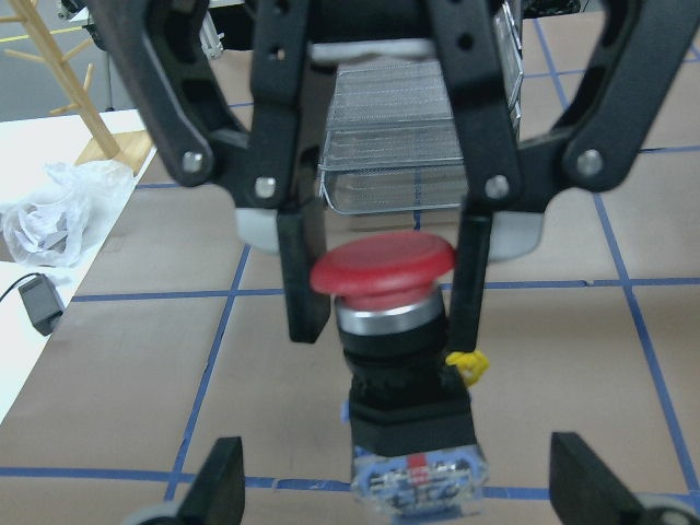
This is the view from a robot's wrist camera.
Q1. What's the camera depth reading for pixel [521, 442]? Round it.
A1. 19 inches.

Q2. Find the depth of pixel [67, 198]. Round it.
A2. Its depth is about 33 inches.

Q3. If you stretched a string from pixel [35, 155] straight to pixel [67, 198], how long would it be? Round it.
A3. Around 10 inches, point to point.

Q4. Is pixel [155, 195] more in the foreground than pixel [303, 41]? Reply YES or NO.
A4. NO

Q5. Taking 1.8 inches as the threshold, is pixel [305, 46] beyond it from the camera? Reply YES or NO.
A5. YES

